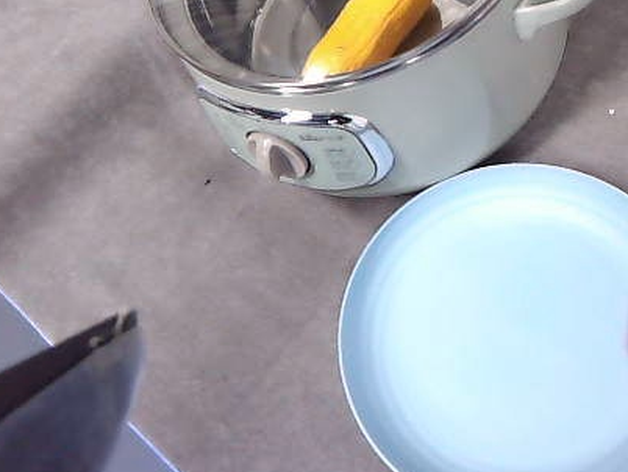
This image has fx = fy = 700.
- What distance is the corn at [369, 14] from the camera at?
- 17.3 in
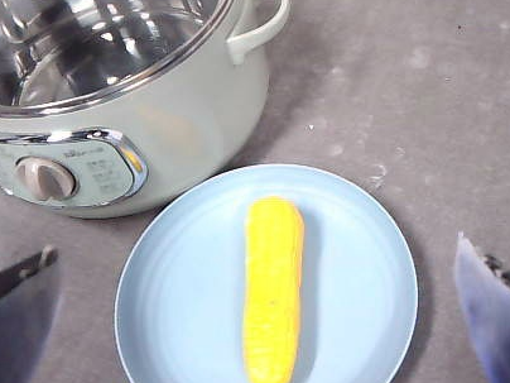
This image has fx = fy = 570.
- What distance is the plate at [355, 295] from the camera at?
- 14.9 in
